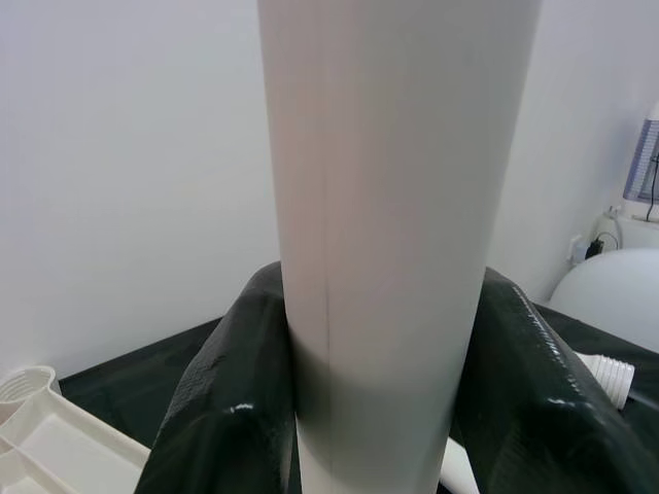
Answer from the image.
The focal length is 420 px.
Distance of the spot at pixel (203, 197) from the lens? Measure in cm. Just the number.
52.6
the depth at the spot at pixel (415, 339)? Measure in cm. Just the number.
6.1
The spot at pixel (464, 423) is how far from the camera? Measure in cm. Just the number.
7.4
What's the range from the camera to the spot at pixel (12, 287)? Measure in cm. Just the number.
42.3
Identify whichever of the spot at pixel (449, 399) and the spot at pixel (171, 250) lies farther from the camera.
spot at pixel (171, 250)
Camera distance of the spot at pixel (232, 318)? Measure in cm. Just the number.
6.7
